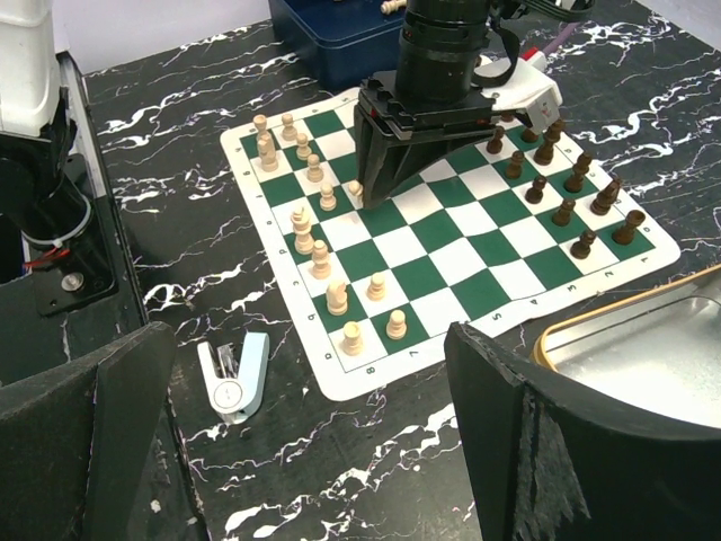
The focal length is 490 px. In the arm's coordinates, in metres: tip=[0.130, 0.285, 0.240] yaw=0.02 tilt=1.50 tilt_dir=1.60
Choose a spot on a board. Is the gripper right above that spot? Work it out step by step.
Board: at (465, 247)
Spot straight below the gripper: (344, 494)
Offset right in the image ≈ 0.114 m
Offset up in the image ≈ 0.200 m
Image right, in the arm's axes = (cos(yaw), sin(yaw)) = (cos(0.02), sin(0.02)) = (1.000, 0.020)
Image up, in the arm's axes = (-sin(yaw), cos(yaw)) = (-0.020, 1.000)
Move = offset right × image right + offset up × image up = 0.114 × (1.000, 0.020) + 0.200 × (-0.020, 1.000) = (0.110, 0.202) m
Goal = tip + move = (0.130, 0.285) + (0.110, 0.202) = (0.240, 0.487) m
Distance to move = √(0.110² + 0.202²) = 0.230 m
Lined up (within 0.02 m)? 0.230 ≥ 0.02, so no
